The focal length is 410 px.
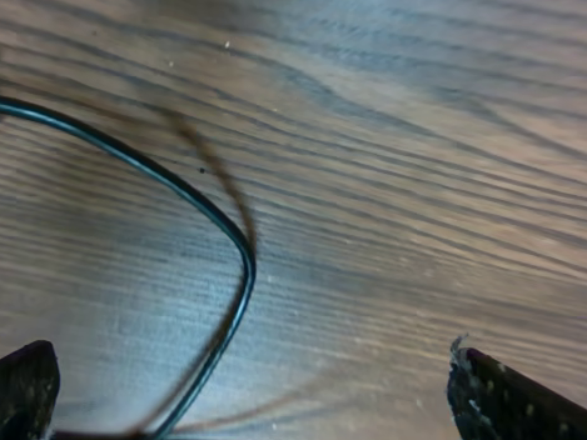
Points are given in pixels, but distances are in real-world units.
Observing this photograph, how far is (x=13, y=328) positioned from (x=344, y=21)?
172mm

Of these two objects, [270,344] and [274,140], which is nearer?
[274,140]

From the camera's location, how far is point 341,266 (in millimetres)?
164

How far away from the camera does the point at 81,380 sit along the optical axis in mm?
170

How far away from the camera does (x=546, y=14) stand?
13.9 centimetres

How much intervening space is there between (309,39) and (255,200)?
58mm

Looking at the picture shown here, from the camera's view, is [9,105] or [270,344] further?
[270,344]

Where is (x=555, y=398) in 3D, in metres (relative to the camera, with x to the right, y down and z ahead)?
(0.045, 0.031, 0.073)

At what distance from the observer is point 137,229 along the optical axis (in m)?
0.148

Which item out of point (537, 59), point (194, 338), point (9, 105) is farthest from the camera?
point (194, 338)

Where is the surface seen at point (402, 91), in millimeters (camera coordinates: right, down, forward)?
(37, -44, 142)

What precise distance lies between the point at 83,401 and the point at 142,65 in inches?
5.80

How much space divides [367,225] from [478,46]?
2.79 inches

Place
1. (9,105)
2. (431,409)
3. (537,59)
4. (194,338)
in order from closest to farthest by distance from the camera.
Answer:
(9,105), (537,59), (194,338), (431,409)

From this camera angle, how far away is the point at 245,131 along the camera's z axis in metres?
0.141

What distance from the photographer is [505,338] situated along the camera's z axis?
0.186 m

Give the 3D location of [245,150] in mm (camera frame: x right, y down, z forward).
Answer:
(-17, -24, 143)

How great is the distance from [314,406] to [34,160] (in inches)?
6.20

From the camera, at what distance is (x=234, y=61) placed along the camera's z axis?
13.2 centimetres

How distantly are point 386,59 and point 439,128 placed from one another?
31 mm

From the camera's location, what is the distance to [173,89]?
13.3 cm

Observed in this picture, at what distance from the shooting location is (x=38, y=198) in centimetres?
14.0
